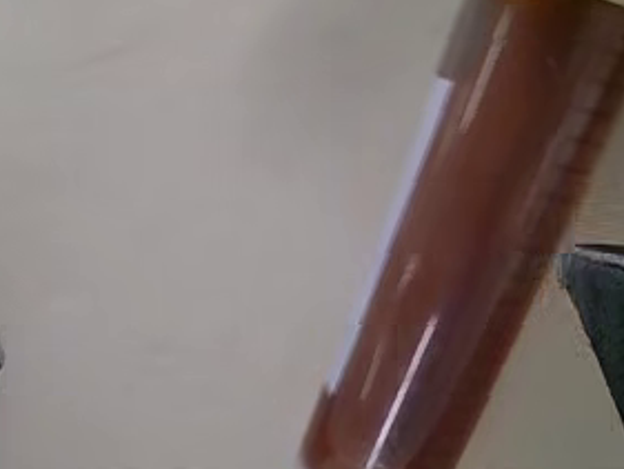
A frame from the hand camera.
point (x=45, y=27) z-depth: 20.0 cm
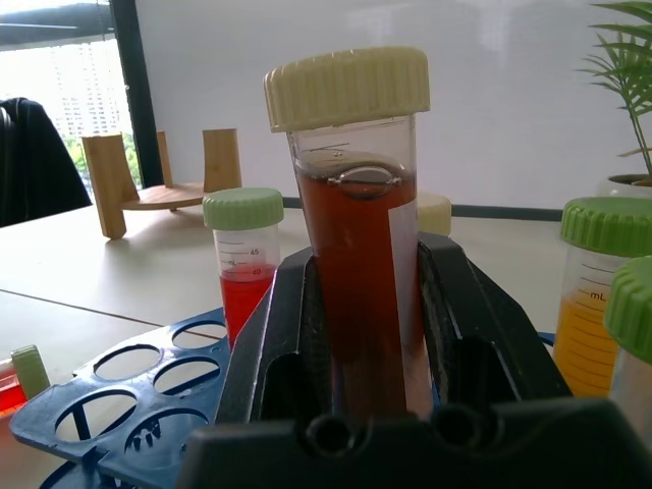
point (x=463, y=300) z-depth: 6.9 cm
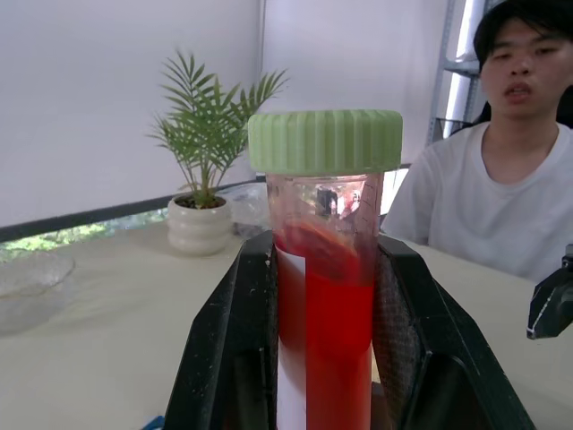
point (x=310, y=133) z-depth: 6.7 cm
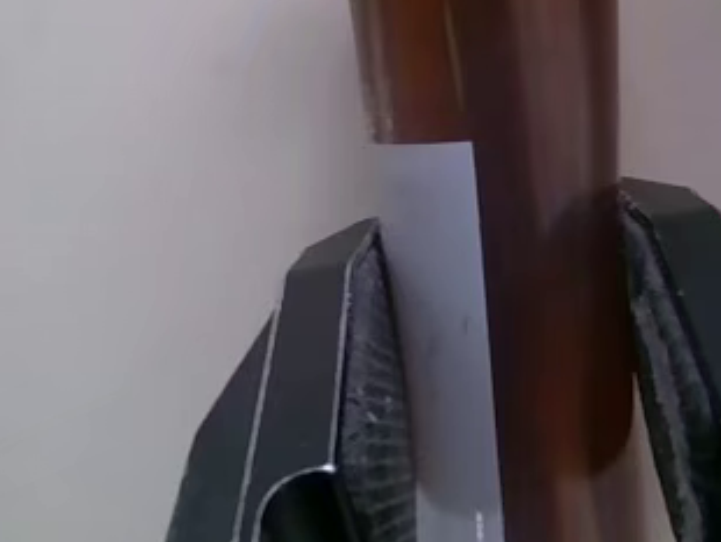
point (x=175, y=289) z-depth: 10.9 cm
